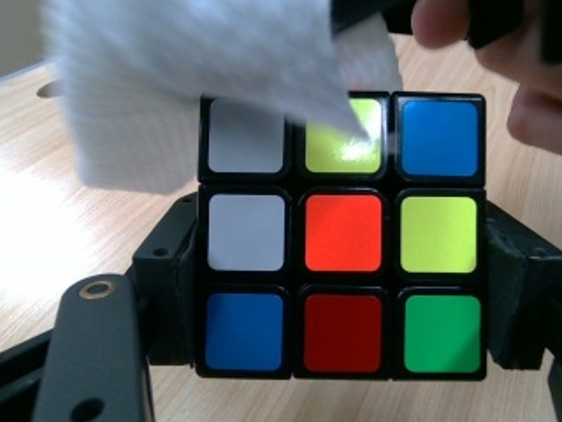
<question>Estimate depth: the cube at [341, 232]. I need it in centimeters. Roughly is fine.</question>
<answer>8 cm</answer>
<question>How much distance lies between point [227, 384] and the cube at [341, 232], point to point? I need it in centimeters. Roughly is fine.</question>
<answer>10 cm</answer>
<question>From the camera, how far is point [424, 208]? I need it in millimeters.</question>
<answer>81 mm</answer>
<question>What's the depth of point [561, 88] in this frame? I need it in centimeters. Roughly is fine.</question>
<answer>11 cm</answer>
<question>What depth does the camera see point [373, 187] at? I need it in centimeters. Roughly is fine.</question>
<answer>8 cm</answer>
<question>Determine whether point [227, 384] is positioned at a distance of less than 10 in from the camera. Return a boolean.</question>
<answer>True</answer>
